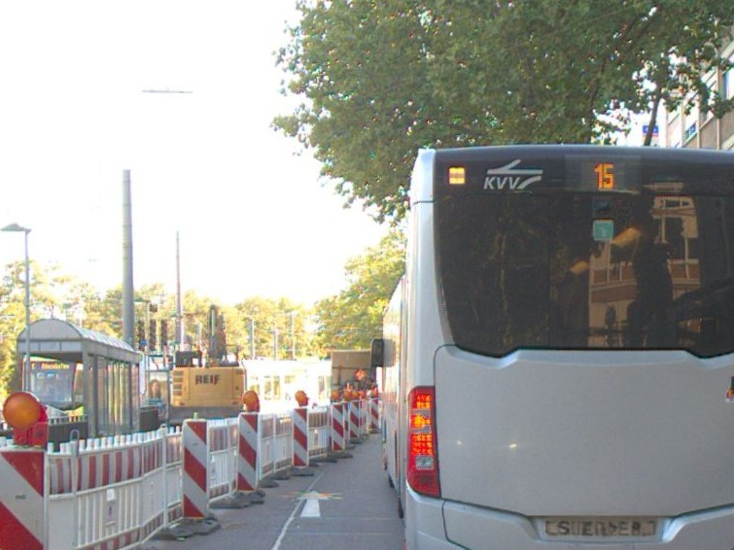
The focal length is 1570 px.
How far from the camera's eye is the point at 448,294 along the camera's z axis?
9815mm

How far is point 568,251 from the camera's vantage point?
983 centimetres

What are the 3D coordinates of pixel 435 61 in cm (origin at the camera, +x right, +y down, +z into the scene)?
(154, -454, 3540)

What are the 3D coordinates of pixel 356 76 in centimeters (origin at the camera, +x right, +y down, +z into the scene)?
(-21, -412, 3472)

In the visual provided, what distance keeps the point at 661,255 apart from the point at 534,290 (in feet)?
2.71

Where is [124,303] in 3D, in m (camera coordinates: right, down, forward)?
(-7.72, 0.89, 50.95)

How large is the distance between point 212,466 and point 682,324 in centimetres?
831

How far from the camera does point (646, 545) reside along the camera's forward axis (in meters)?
9.66

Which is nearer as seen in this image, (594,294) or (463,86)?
(594,294)

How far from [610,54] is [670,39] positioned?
1231 millimetres

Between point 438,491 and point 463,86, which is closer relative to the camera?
point 438,491

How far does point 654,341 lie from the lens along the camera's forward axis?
9.74 meters

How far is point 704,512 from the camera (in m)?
9.71

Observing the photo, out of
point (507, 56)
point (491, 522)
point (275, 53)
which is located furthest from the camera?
point (275, 53)

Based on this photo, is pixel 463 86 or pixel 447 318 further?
pixel 463 86

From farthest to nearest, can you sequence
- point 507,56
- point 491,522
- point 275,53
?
point 275,53 → point 507,56 → point 491,522

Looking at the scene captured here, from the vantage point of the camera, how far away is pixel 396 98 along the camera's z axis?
35.5 meters

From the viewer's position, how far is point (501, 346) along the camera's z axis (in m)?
9.79

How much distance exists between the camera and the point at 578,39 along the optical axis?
31.4 meters

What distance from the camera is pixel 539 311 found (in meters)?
9.79

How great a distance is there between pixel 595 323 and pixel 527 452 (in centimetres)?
88

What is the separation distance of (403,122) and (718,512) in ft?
88.2

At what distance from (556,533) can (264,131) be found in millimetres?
25696
